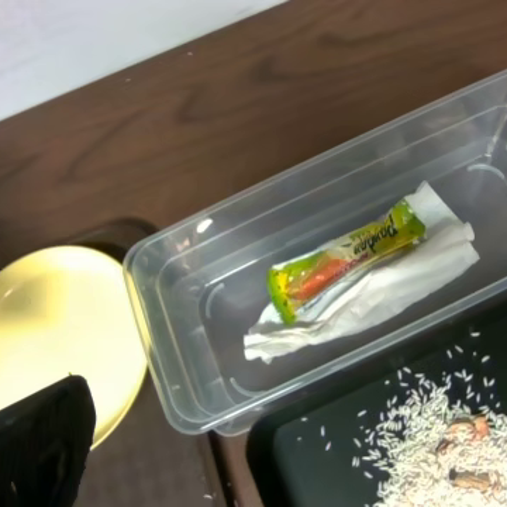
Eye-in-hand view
What side-to-side motion aligns the claw with the black tray at <306, 473>? Use a full sentence.
Answer: To be in line with the black tray at <306, 473>, the fingertips should slide 6 mm left.
From what the wrist cam shows, up or down to be dead-on the black tray at <306, 473>? Use a full sentence.
Answer: To point straight at the black tray at <306, 473>, the robot's hand shifts in its camera picture down.
Tell me how much farther the gripper must advance to line up with the black tray at <306, 473>. Use a full sentence.
Answer: In the pointing direction, the distance still to close between the jaws and the black tray at <306, 473> is 169 mm.
